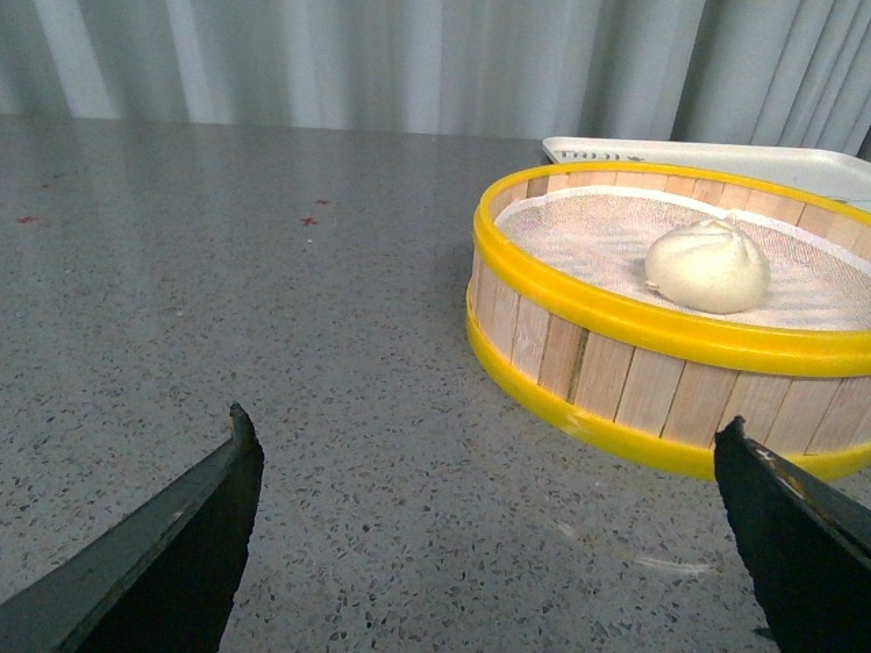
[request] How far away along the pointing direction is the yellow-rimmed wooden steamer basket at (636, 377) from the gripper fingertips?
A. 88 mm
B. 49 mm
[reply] A
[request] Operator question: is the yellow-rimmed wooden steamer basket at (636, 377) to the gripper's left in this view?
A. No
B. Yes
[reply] A
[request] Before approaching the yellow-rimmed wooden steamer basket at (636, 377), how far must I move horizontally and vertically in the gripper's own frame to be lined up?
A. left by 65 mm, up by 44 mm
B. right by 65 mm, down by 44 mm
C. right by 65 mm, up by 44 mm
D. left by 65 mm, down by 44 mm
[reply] B
